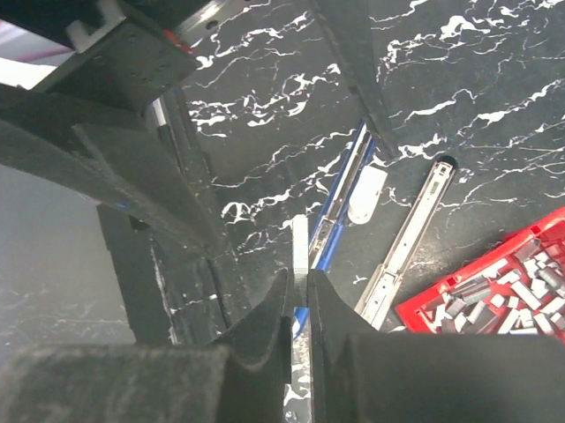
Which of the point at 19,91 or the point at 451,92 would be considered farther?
the point at 451,92

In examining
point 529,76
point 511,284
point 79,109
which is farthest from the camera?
point 529,76

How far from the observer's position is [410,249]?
40.6 centimetres

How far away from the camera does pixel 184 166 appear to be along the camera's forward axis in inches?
20.49

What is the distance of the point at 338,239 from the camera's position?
1.444 feet

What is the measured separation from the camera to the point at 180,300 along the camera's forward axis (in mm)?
479

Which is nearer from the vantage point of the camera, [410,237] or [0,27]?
[410,237]

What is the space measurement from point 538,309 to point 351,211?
0.724 ft

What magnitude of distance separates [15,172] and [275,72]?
0.398 m

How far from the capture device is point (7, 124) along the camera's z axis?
11.6 cm

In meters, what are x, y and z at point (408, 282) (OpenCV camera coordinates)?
(0.141, 0.079, 0.419)

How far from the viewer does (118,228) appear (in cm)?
51.2

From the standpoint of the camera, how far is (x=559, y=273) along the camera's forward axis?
37.6cm

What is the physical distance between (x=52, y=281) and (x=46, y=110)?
0.468 metres

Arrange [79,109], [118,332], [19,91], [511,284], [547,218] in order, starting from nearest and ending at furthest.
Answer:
[19,91] → [79,109] → [547,218] → [511,284] → [118,332]

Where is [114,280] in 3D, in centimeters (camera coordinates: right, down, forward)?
(-21.3, 8.8, 50.0)

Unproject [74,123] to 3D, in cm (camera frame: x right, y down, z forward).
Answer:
(-7.2, -3.1, 13.8)

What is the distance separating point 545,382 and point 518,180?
44.6cm

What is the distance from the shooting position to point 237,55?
20.50 inches

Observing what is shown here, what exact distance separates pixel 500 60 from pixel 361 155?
20.3 cm

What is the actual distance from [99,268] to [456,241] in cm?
44.3

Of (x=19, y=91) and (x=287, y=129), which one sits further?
(x=287, y=129)

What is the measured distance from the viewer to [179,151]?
522 millimetres
